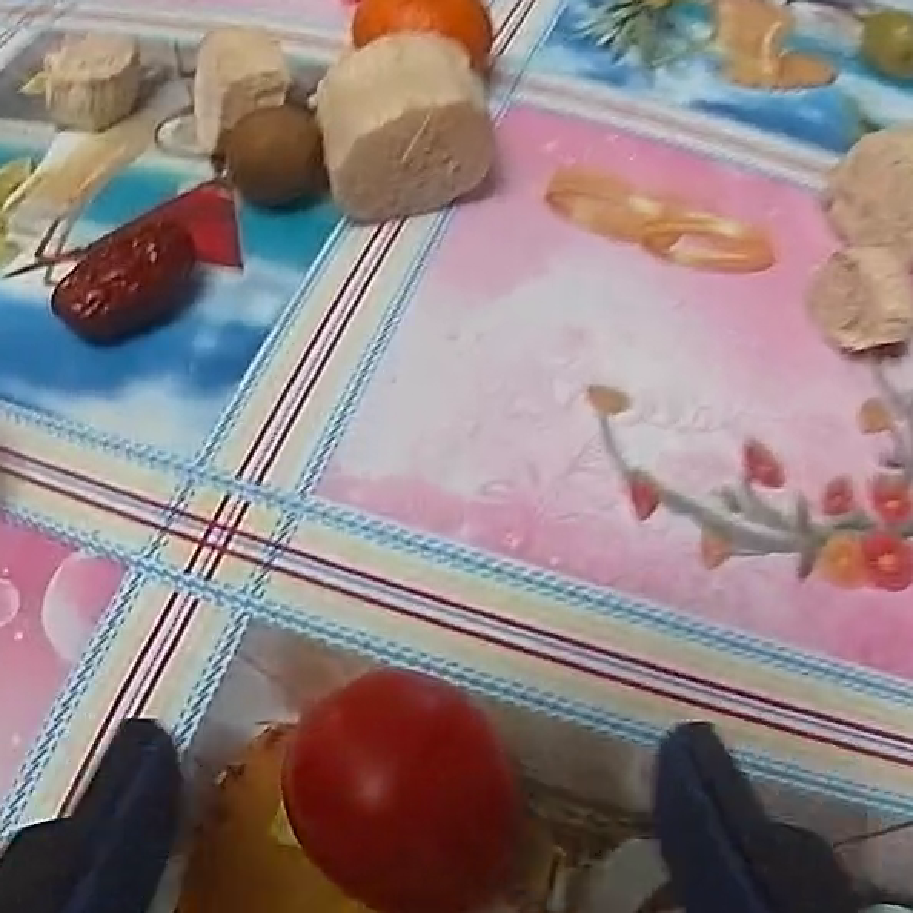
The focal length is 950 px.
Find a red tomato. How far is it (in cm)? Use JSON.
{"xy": [401, 796], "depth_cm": 10.7}
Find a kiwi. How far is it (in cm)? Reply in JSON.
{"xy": [278, 154], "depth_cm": 18.7}
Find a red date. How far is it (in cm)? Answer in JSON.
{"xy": [125, 282], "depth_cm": 17.2}
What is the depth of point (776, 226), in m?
0.20
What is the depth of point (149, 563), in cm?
15.2
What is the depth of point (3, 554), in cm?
15.2
